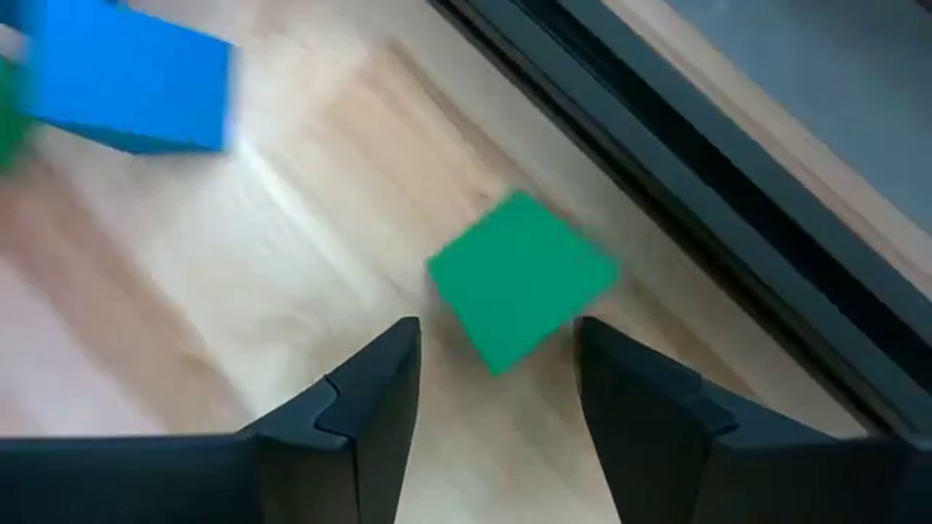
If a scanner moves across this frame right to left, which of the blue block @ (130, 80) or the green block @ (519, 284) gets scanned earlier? the green block
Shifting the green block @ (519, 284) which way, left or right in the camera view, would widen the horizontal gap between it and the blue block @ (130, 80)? right
